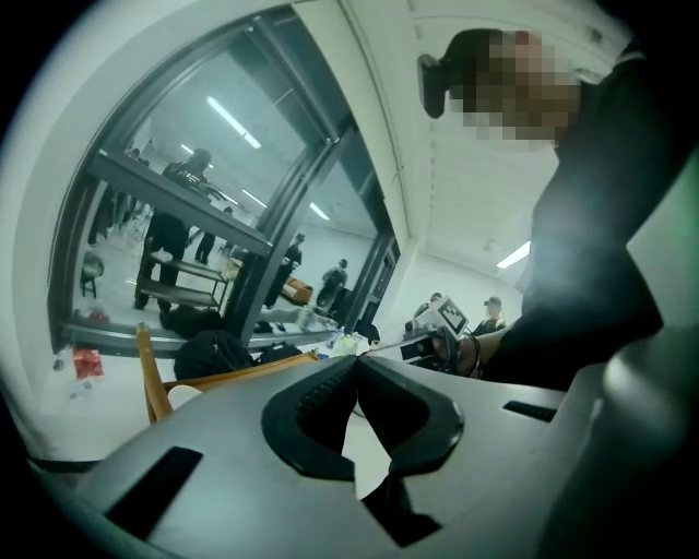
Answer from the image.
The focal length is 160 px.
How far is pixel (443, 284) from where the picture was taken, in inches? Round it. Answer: 143 in
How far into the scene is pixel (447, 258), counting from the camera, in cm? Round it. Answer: 368 cm
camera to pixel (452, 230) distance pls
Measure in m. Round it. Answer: 2.87 m
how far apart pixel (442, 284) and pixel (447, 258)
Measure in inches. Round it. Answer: 26 in
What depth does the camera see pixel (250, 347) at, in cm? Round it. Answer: 93 cm
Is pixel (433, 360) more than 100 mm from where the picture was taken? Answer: Yes
